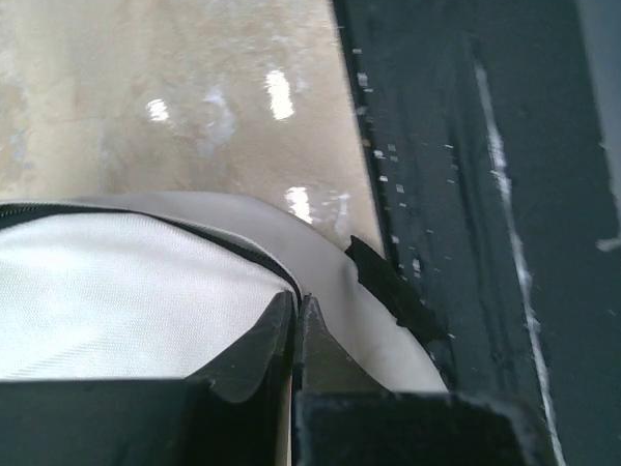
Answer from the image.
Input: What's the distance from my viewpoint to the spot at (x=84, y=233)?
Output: 0.173 m
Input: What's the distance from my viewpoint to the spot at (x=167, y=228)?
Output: 0.173 m
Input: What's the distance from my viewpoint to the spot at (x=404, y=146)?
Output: 0.219 m
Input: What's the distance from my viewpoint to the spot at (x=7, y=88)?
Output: 0.278 m
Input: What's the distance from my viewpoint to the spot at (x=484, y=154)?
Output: 0.207 m
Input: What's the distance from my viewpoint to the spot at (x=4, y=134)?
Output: 0.279 m
